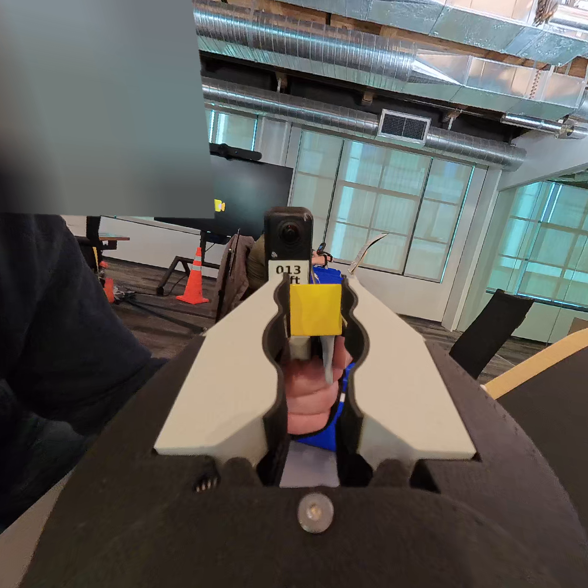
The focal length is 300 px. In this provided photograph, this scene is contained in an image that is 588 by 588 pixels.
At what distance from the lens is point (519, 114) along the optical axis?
3.172 metres

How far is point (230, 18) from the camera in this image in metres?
2.922

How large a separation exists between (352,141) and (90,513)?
574.9cm

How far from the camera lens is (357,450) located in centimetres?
7.3

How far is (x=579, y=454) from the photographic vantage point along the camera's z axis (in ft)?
0.703

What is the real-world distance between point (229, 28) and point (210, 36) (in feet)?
0.757

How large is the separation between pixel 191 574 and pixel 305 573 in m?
0.016

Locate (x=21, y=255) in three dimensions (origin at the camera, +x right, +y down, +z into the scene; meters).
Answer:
(-0.257, -0.034, 0.305)

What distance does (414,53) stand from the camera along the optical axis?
281.0cm

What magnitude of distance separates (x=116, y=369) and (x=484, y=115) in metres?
4.880

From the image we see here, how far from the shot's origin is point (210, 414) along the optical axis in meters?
0.070

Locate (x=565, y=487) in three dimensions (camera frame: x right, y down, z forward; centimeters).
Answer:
(20.5, 14.7, 20.1)

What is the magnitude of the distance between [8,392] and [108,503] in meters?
0.457

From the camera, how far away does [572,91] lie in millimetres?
2792

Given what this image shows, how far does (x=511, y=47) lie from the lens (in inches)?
93.19

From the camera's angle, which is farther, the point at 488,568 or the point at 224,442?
the point at 224,442

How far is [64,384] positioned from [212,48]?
3873 mm

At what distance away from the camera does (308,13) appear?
134.66 inches

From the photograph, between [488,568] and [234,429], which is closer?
[488,568]

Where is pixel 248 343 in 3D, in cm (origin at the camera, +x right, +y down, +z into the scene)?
(-1.3, 1.6, 9.2)
